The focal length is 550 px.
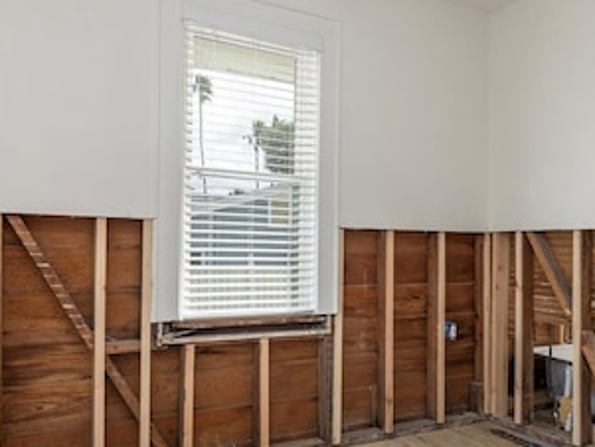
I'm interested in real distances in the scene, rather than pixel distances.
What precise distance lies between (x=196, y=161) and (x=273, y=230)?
613 mm

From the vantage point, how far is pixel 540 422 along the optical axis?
3.72 metres

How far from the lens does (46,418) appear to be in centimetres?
281

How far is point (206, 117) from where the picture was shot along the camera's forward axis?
10.4ft

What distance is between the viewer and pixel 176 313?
9.85 ft

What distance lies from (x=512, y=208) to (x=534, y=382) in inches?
52.4

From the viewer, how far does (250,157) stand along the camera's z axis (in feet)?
10.8

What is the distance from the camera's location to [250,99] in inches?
130

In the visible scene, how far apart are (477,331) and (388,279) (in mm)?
967

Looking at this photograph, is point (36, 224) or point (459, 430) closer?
point (36, 224)

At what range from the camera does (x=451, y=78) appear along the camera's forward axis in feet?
13.1

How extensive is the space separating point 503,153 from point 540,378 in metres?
1.73

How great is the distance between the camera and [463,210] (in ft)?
13.0

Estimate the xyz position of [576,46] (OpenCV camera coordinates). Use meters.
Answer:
(1.80, -1.13, 3.50)

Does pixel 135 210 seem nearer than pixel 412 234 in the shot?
Yes

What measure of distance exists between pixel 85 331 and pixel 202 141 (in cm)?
120

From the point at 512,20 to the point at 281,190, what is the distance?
7.15ft

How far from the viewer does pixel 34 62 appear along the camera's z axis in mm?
2806

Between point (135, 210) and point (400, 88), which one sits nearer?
point (135, 210)

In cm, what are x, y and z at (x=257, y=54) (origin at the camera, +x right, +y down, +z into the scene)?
(-22, -100, 334)

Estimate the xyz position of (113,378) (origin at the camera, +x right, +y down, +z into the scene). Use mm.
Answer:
(-958, 822, 2871)
